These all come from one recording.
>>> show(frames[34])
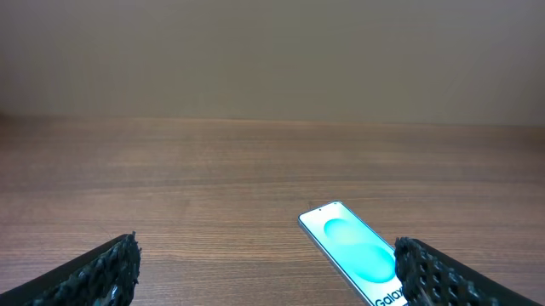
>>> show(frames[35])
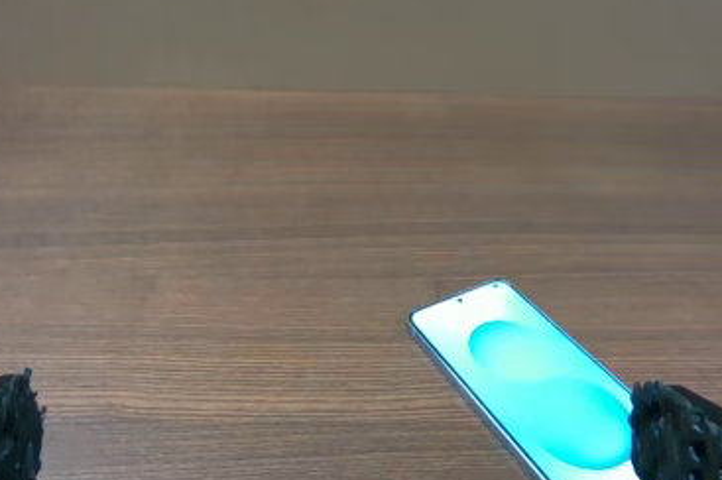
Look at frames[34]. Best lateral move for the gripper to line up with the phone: right.
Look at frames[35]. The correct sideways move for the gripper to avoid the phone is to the left.
